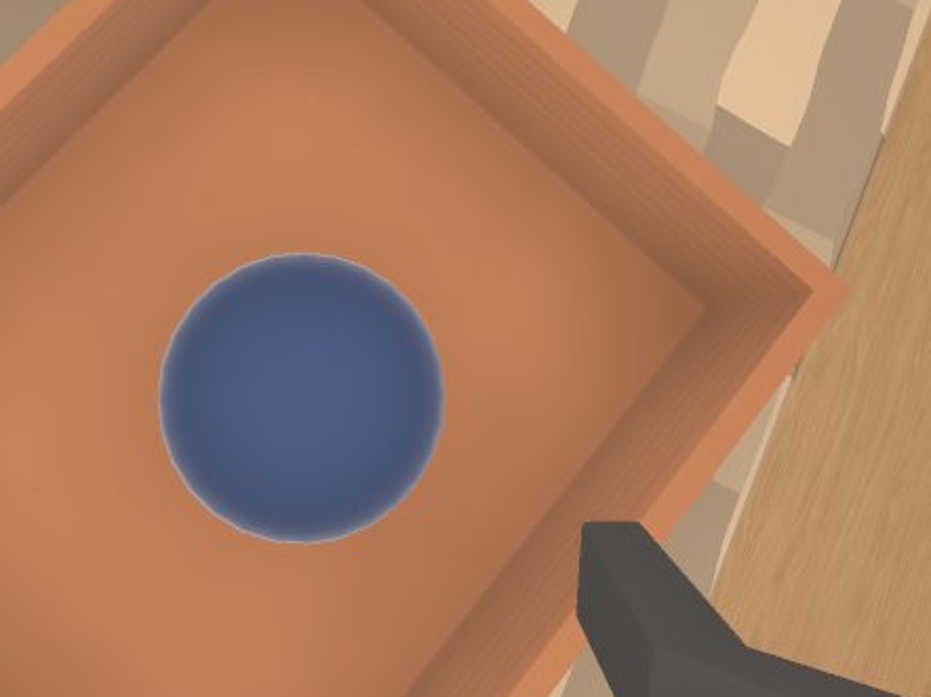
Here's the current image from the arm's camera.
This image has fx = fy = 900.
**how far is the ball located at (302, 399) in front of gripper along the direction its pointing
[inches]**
Still 1.8 in.

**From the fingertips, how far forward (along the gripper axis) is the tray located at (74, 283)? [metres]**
0.104 m more.

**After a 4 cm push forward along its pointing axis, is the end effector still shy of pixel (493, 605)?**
yes

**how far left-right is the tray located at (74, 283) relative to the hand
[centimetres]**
Probably 4.6 cm to the left.

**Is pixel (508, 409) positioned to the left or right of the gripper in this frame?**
Pretty sure it's right.

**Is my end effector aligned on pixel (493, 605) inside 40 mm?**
no

